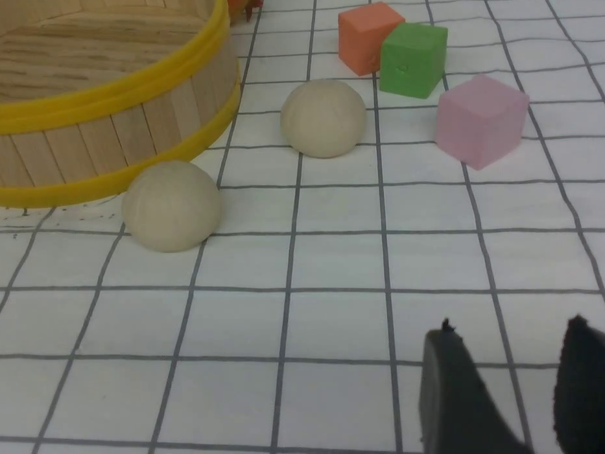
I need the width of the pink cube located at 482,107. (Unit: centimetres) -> 5.1
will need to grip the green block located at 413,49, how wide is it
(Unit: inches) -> 1.7
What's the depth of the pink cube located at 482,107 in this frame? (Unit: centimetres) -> 32.0
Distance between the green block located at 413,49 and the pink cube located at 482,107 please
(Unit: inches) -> 3.1
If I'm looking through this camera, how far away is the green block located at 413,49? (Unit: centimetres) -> 37.5
